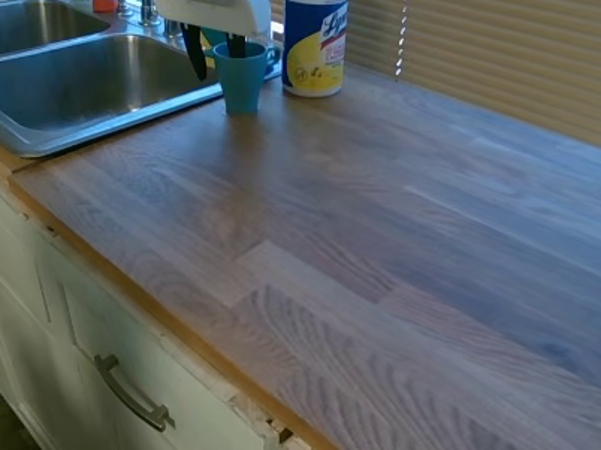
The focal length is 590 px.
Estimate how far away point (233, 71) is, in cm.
88.8
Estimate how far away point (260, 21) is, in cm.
80.6
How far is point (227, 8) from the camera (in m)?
0.822
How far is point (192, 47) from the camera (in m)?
0.917
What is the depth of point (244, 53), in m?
0.876
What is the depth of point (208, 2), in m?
0.838
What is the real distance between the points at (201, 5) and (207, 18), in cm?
2.0
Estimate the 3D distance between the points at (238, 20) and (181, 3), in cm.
10.8
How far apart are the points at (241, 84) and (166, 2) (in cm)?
16.7
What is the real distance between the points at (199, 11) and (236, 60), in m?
0.089
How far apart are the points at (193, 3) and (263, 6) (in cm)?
11.8
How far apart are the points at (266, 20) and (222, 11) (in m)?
0.068
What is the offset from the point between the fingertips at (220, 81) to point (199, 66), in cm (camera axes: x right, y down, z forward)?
-3.3, -2.4, 0.0
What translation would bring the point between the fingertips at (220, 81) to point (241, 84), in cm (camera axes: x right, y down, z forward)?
3.4, 0.9, -2.5
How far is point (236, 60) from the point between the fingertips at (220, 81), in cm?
7.1
